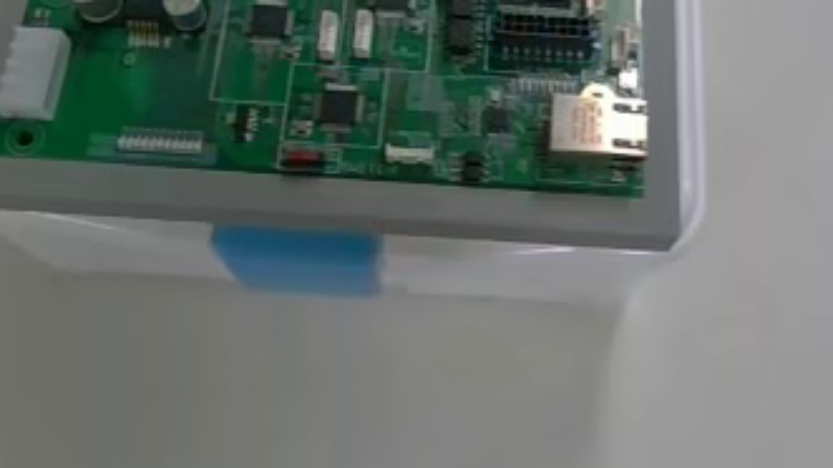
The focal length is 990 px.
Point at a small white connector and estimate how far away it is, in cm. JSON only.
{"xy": [36, 71], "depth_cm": 25.6}
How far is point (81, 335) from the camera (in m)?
0.379
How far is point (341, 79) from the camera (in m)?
0.269
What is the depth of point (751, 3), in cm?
45.1
